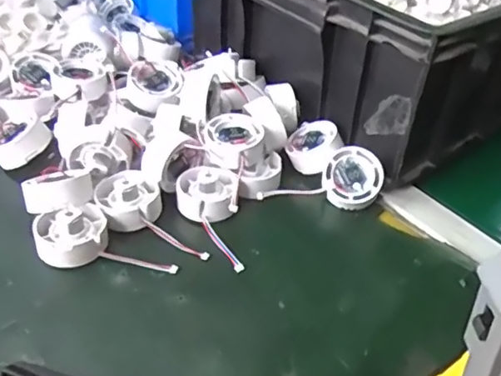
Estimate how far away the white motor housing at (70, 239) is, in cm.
45.0
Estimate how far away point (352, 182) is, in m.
0.520
